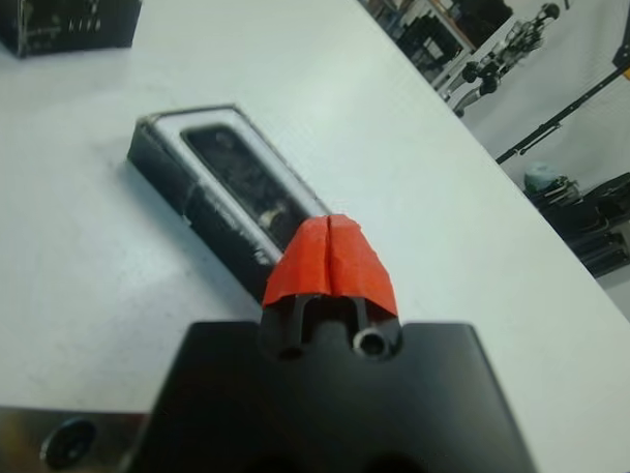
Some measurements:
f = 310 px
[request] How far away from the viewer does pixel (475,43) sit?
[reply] 297.3 centimeters
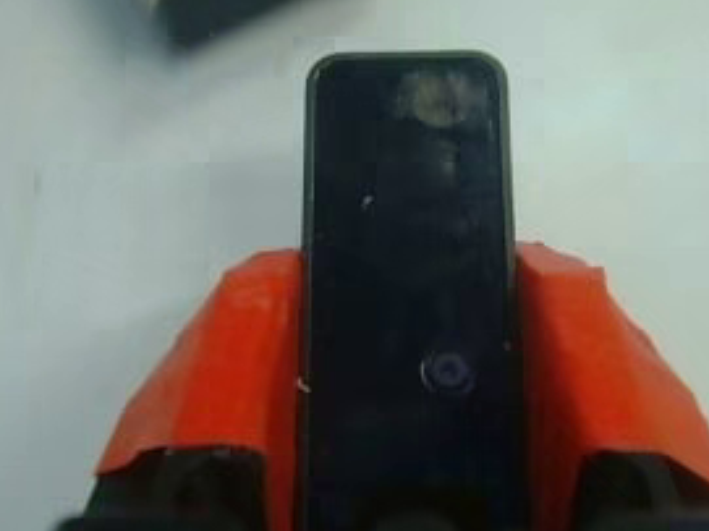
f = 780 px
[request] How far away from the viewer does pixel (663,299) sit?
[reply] 14.5 centimeters
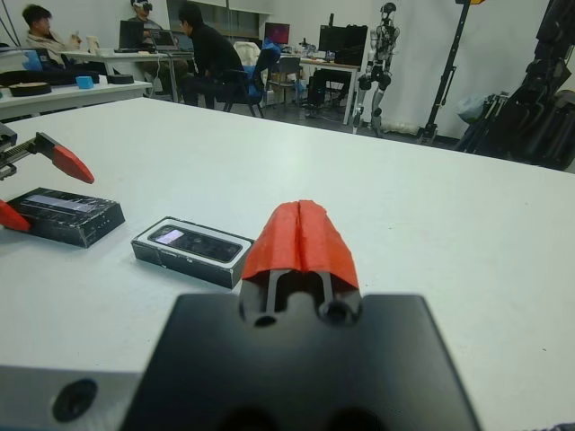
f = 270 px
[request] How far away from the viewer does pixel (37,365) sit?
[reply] 17.4 centimeters
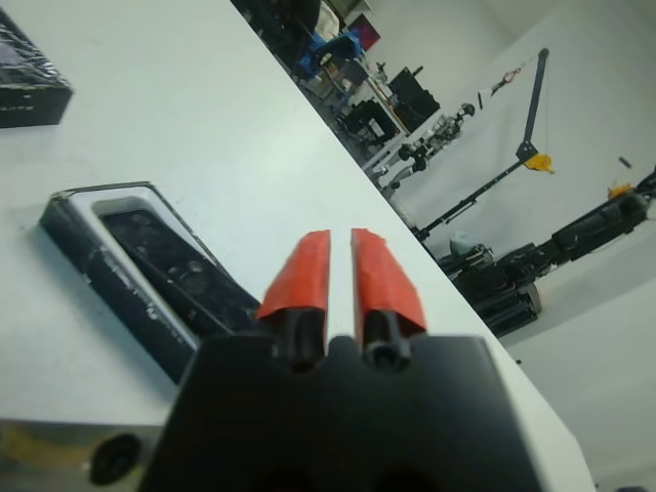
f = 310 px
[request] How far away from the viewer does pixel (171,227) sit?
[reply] 16.0 centimeters
